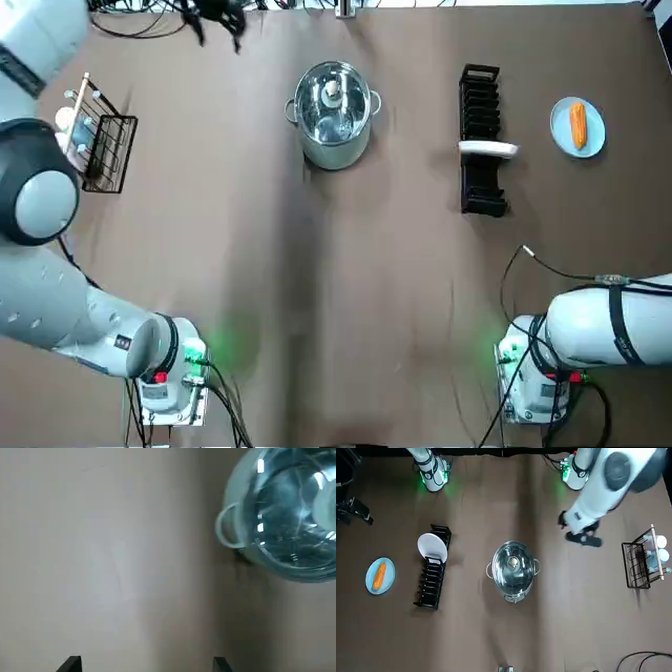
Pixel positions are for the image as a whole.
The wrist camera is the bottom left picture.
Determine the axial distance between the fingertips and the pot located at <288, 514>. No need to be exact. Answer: about 22 centimeters
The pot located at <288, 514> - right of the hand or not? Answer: yes
